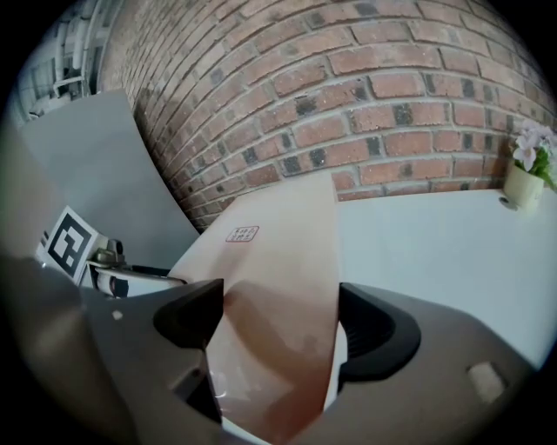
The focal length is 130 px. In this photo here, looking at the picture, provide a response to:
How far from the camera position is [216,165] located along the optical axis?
1.232 feet

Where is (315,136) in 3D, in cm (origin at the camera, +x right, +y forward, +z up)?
(7.3, 24.2, 17.4)

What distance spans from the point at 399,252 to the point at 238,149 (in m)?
0.414

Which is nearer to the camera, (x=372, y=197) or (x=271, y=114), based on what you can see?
(x=271, y=114)

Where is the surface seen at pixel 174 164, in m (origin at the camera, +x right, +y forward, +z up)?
(-0.448, 0.442, 0.235)

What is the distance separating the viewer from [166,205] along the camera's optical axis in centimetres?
44.2

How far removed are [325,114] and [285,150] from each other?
0.117 metres

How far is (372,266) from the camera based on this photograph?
0.167 meters

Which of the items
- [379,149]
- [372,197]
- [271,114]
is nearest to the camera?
[379,149]

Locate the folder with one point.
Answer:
(278, 261)

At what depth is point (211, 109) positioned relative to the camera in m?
0.264

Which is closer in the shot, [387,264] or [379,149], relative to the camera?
[387,264]

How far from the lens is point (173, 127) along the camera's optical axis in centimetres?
32.7

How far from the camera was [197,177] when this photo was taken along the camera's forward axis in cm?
44.2

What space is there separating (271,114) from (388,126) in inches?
9.42

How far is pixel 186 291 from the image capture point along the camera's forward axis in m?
0.054

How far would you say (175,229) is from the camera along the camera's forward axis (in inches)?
18.48

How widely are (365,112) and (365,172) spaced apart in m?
0.123
